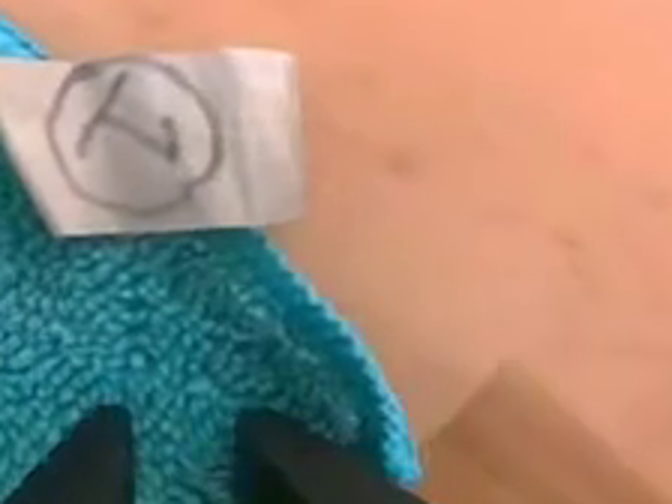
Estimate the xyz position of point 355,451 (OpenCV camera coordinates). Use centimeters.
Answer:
(0.2, 2.2, 11.1)

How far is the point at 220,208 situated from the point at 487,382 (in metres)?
0.035

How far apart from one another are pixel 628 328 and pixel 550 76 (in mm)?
29

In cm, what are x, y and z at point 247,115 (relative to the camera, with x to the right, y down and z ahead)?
(-1.0, -1.5, 11.0)

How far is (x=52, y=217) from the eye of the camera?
4.21 inches

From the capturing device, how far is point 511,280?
4.52 inches

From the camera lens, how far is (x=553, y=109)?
0.116 meters

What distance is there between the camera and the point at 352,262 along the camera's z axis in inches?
4.48

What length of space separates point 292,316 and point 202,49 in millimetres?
33

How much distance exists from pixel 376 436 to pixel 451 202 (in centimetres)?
2.7

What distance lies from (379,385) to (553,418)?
19 mm

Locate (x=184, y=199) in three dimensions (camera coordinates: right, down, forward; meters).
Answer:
(-0.017, -0.006, 0.108)

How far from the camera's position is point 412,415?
0.372 ft

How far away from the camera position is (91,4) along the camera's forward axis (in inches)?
4.46

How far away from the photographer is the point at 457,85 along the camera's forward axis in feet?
0.379

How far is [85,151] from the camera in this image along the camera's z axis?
107 millimetres

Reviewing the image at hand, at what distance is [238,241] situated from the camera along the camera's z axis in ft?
0.362
